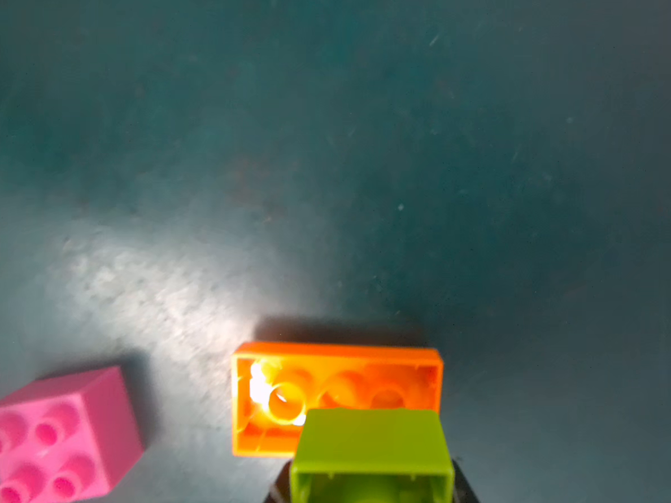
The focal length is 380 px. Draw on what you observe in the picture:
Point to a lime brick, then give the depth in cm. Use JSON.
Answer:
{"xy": [371, 440], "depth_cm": 7.9}

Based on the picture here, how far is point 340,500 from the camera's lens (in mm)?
81

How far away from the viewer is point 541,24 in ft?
0.384

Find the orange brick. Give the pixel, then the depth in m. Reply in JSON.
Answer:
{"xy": [337, 381], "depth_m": 0.114}

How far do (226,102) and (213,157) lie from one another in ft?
0.055

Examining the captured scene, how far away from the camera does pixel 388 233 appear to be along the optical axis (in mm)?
127

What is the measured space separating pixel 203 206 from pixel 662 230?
0.154 metres

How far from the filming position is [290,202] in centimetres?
12.7

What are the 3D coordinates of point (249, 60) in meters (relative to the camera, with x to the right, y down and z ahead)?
(-0.026, -0.055, 0.123)

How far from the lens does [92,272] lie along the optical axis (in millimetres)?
134

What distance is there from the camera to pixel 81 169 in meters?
0.130

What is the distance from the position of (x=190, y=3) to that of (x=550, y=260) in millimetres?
138

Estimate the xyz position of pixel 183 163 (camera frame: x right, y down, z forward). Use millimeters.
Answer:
(-48, -26, 128)

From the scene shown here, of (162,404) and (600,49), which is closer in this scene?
(600,49)

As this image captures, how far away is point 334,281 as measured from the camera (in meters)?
0.129

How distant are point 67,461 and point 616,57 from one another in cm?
20.7

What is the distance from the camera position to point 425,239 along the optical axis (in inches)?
4.97
